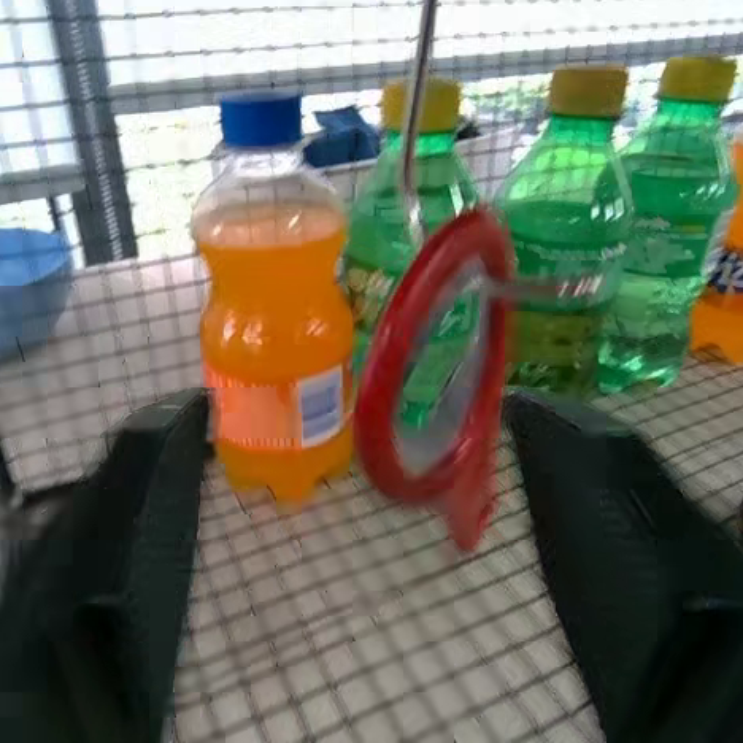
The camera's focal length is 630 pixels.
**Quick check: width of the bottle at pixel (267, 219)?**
Approximately 5.2 centimetres.

